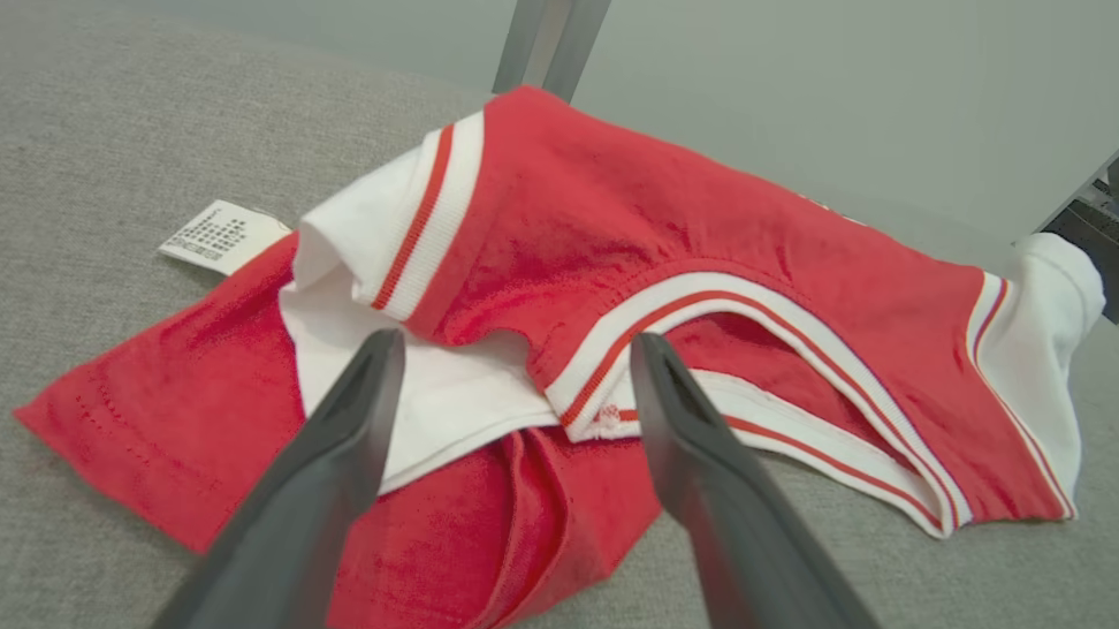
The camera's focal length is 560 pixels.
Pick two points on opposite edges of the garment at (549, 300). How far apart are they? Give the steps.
Real span ~ 13.9 cm
Opposite edges: (507, 94), (606, 577)
Apparent span = sqrt((606 - 507)**2 + (577 - 94)**2) = 493 px
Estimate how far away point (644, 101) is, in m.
0.697
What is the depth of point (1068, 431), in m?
0.232
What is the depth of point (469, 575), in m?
0.132
